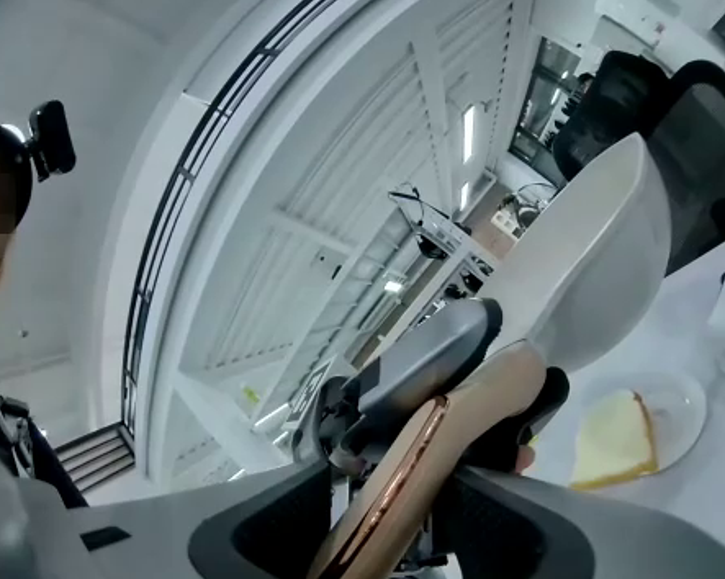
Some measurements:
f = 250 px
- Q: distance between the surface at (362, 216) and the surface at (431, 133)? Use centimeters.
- The distance is about 142.3 cm.
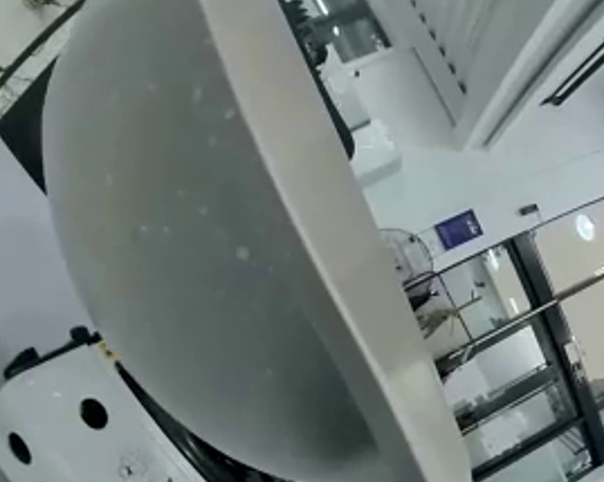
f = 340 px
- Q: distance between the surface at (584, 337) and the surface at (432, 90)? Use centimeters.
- The distance is about 343.7 cm.
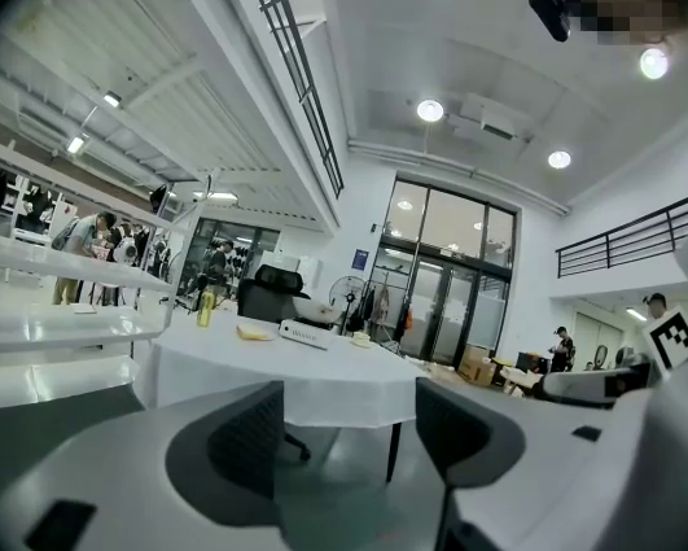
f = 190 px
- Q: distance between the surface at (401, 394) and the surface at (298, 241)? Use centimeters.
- The distance is about 436.2 cm.
